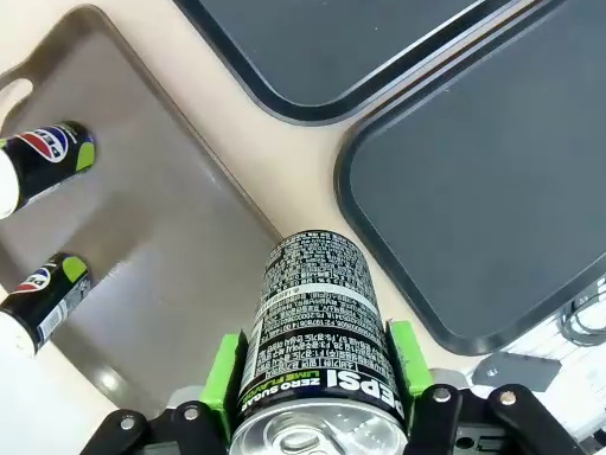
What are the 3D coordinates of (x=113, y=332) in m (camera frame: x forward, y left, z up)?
(0.369, 0.177, -0.099)

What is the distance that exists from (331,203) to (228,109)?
10.1 centimetres

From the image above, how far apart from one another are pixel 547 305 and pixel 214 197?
1.016ft

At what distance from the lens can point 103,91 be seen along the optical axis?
0.933ft

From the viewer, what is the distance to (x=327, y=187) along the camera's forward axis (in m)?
0.312

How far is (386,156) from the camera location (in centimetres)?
30.1

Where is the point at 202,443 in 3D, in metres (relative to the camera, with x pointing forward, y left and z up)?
(0.088, 0.023, -0.049)

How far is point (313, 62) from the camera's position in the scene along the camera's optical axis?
0.276 meters

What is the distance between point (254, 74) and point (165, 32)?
71 mm

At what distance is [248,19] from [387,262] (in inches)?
8.22

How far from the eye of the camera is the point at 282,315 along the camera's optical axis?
0.130 meters

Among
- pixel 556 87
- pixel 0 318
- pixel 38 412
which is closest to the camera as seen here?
pixel 0 318

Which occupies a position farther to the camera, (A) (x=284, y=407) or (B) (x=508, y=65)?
(B) (x=508, y=65)

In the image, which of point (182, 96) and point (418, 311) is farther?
point (418, 311)

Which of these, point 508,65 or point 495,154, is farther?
point 495,154

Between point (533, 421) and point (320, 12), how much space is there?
10.38 inches

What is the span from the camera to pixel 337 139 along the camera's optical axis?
0.297m

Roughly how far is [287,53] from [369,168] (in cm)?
10.0

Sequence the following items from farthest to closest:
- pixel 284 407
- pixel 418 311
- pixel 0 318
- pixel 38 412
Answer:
pixel 38 412, pixel 418 311, pixel 0 318, pixel 284 407

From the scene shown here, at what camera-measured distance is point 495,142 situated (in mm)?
295

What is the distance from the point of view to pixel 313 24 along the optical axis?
26.6cm

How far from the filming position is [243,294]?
34.8 centimetres

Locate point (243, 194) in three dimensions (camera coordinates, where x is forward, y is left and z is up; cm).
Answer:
(31.4, 4.4, 2.4)
